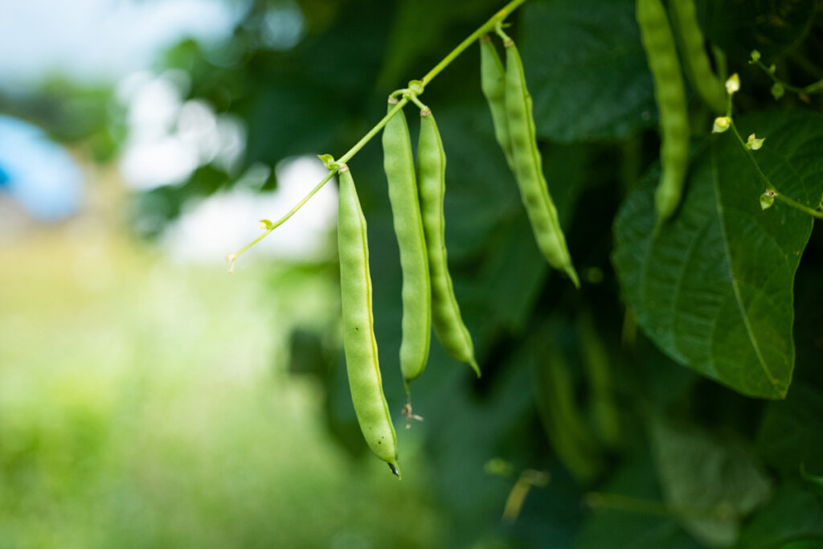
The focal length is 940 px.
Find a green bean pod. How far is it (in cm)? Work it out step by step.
Position in the image: (362, 326)
Edge pixels: (342, 168), (391, 472)
Size in the image = √((391 − 342)² + (472 − 168)²) = 308 px
Actual size ≈ 10.0 cm
Distance = focal length × actual size / size in the image = 940 × 10.0 / 308 = 30.5 cm
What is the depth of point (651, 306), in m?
0.35
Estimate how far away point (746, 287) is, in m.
0.33
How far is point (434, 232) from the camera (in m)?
0.32
